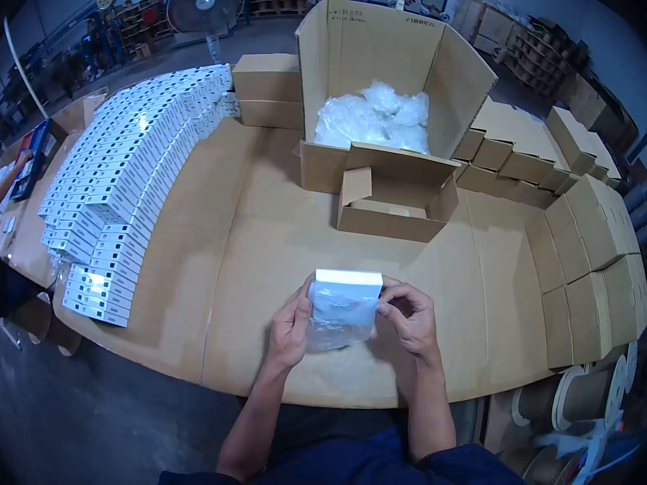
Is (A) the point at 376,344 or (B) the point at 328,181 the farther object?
(B) the point at 328,181

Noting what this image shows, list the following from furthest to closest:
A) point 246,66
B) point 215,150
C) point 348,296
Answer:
point 215,150 → point 246,66 → point 348,296

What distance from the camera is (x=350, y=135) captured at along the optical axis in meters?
0.51

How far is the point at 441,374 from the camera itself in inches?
12.66

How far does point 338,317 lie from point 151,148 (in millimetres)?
541

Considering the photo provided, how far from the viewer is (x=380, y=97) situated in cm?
54.6

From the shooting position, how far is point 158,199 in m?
0.51

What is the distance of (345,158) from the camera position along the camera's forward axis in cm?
45.2

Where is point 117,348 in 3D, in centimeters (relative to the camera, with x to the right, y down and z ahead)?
(-47.2, 24.7, 38.7)

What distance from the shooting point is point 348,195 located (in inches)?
17.91

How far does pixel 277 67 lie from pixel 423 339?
64.4 centimetres

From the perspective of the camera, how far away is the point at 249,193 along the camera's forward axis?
1.862 ft

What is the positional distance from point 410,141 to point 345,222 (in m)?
0.28

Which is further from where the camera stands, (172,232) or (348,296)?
(172,232)

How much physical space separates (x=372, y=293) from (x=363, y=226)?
19.4 cm

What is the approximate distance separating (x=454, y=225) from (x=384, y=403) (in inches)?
17.55

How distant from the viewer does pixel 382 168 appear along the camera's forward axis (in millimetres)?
579

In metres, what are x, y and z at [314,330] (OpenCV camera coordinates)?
(-0.013, 0.127, 0.345)

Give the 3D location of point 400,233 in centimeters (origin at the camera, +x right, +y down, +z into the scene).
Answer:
(15.2, -1.9, 47.5)

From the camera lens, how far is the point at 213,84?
0.54m

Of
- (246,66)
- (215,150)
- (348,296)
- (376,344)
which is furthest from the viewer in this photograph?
(215,150)

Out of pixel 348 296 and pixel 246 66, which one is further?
pixel 246 66

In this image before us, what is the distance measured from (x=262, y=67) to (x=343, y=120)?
25.4 cm
